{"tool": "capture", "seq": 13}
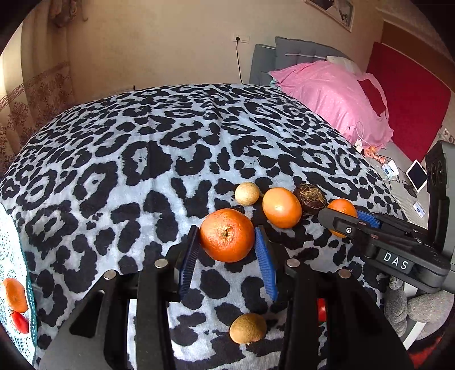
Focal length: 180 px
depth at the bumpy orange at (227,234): 0.112 m
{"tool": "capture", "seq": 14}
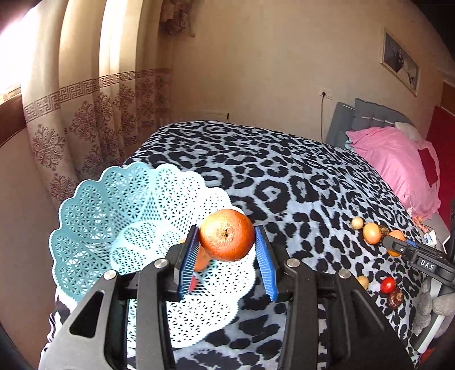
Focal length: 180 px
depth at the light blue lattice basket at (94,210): 0.169 m
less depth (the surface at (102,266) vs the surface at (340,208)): the surface at (102,266)
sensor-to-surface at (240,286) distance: 0.149 m
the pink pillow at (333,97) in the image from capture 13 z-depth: 0.899 m
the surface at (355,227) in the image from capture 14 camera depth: 0.262 m
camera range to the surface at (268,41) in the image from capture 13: 1.267 m
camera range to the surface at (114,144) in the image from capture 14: 0.672 m
